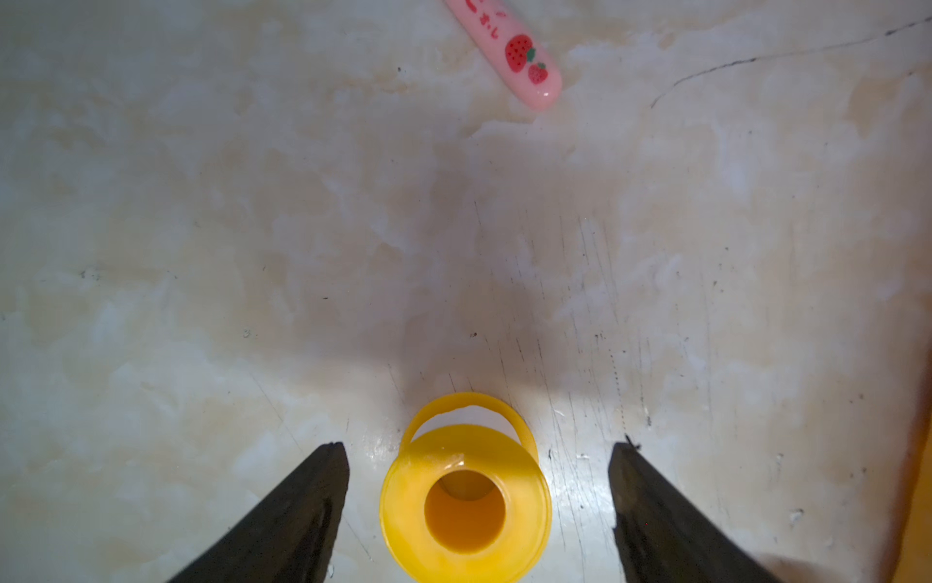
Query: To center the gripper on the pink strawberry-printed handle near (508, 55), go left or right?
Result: right
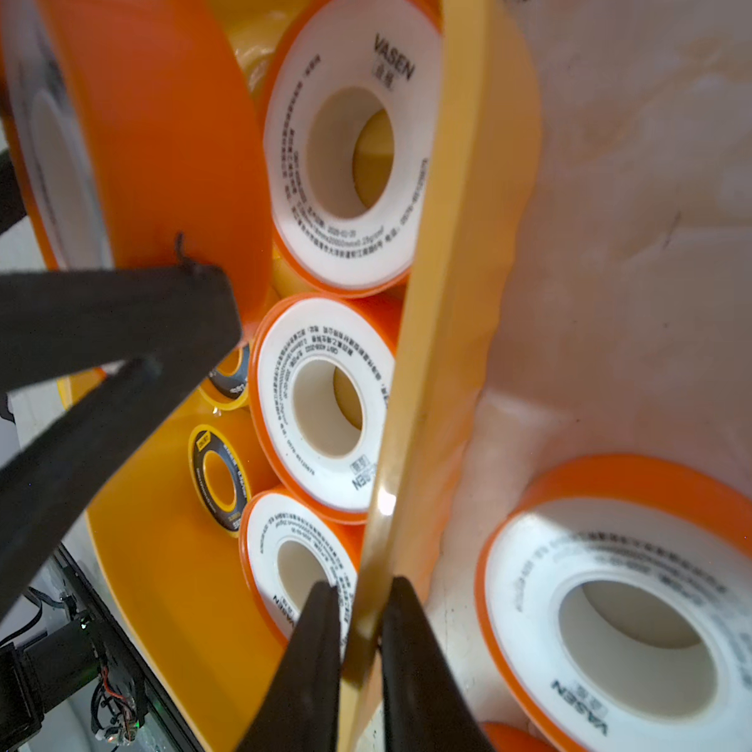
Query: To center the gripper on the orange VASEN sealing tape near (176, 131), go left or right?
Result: left
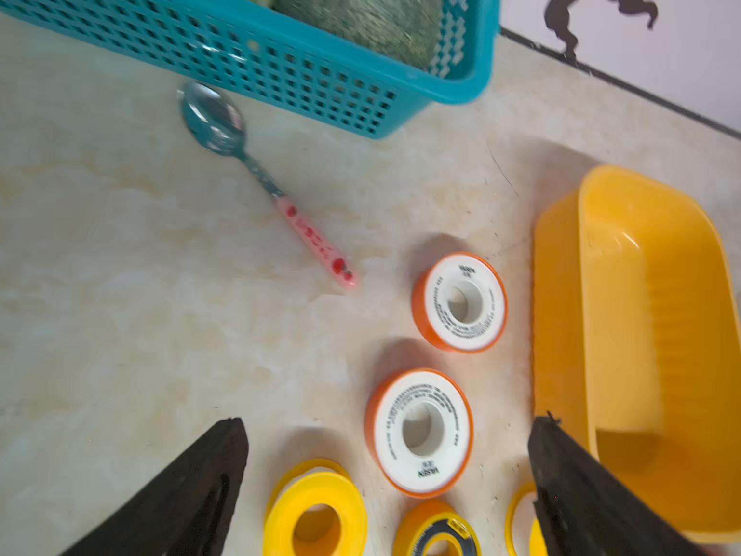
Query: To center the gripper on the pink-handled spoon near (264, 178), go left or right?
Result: left
